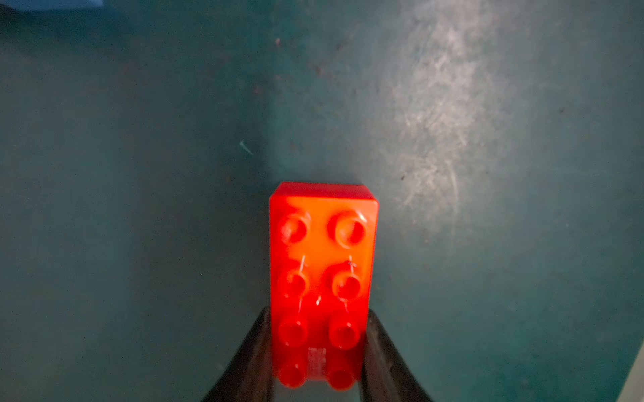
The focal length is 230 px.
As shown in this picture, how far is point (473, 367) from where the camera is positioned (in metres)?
0.097

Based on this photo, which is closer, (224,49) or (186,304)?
(224,49)

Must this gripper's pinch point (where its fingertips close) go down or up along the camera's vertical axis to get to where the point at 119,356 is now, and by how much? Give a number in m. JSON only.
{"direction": "down", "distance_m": 0.019}

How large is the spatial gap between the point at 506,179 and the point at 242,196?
9.5cm

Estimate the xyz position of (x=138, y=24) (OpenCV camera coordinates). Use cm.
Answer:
(-5.8, -5.2, 7.2)

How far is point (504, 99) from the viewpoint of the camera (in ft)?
0.240

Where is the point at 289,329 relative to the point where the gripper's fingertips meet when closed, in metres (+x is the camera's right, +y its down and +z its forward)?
(-0.009, -0.012, -0.026)

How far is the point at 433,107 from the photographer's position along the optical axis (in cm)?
7.5

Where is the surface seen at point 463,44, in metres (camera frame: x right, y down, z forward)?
(0.045, -0.044, 0.070)

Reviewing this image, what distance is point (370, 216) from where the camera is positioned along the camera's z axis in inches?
2.59

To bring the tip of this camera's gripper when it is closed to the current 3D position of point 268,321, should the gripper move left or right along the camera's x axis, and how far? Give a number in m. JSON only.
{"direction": "left", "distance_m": 0.017}

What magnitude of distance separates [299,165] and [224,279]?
5.4cm

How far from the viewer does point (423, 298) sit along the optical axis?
90mm

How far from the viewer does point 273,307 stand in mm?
70

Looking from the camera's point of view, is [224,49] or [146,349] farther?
[146,349]

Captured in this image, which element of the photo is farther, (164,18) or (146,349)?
(146,349)

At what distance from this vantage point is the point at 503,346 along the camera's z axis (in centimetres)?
9.4

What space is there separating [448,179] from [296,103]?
0.192 feet

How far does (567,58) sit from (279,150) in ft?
0.314

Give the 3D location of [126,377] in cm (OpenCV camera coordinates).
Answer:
(-9.1, 8.0, 10.6)

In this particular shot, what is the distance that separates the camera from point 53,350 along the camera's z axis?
10.4cm

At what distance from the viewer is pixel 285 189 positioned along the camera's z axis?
0.235 ft

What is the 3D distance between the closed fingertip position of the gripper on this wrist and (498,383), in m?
0.083

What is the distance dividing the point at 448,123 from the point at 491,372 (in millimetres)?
102

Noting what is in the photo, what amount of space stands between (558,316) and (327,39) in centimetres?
13.2
